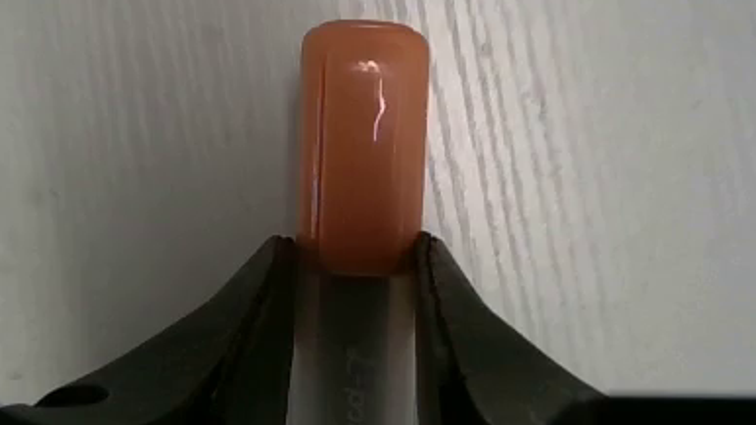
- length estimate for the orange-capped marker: 5 centimetres
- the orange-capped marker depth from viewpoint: 15 centimetres
